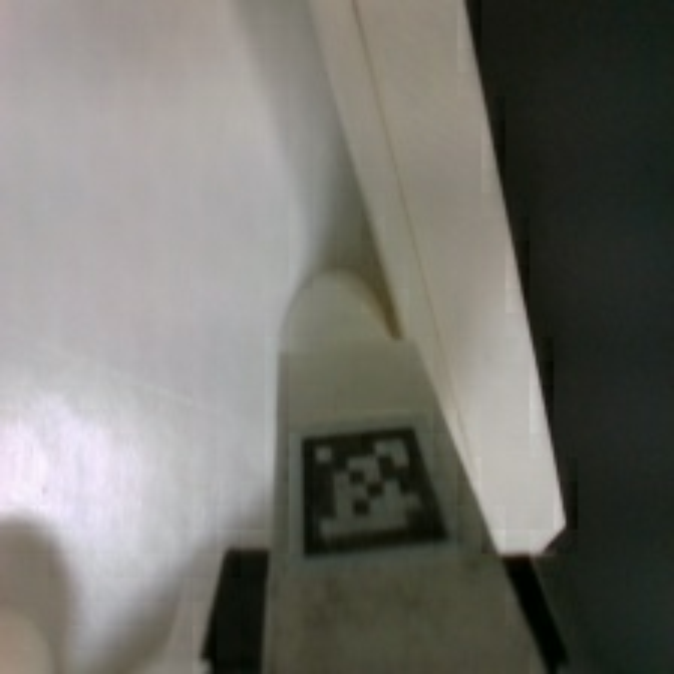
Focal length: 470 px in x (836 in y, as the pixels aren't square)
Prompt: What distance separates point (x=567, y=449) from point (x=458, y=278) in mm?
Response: 75 millimetres

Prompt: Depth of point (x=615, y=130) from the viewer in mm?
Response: 138 millimetres

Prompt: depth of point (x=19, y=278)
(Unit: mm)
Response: 119 millimetres

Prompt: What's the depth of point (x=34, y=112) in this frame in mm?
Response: 112 millimetres

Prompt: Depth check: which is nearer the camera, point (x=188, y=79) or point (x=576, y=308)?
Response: point (x=188, y=79)

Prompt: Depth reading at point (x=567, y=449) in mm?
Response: 158 millimetres

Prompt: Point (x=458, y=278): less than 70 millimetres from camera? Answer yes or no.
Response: no

